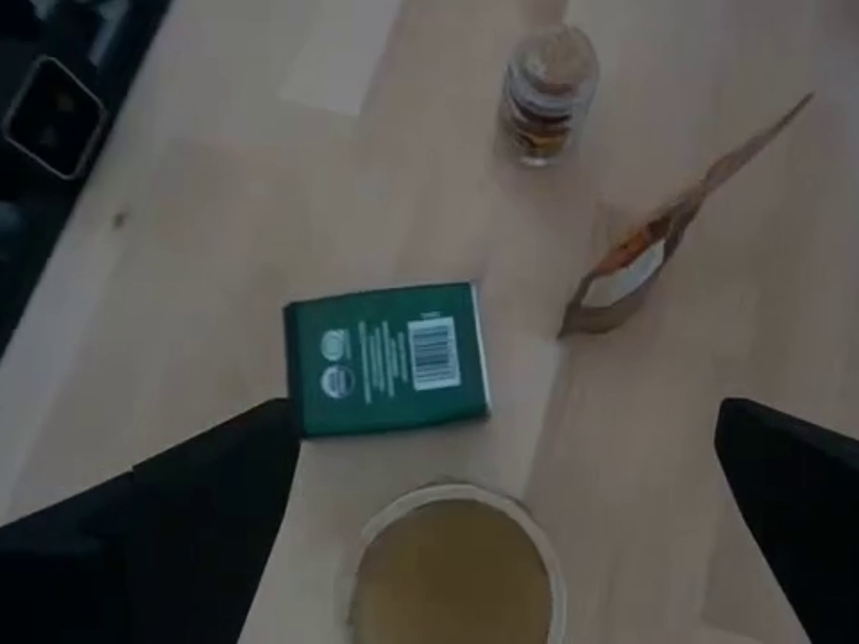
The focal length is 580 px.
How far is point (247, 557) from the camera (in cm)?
8.6
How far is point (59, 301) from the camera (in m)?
0.271
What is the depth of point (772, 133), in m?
0.295
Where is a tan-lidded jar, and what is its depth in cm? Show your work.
Pixel: (451, 573)
Edges: (351, 562), (557, 562)
Size in pixels = 557 - 351 = 206 px
Physical size ≈ 5.2 cm
Distance = focal length × physical size / size in pixels = 580 × 5.2 / 206 = 14.6 cm
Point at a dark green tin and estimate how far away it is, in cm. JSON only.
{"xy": [387, 358], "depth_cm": 24.0}
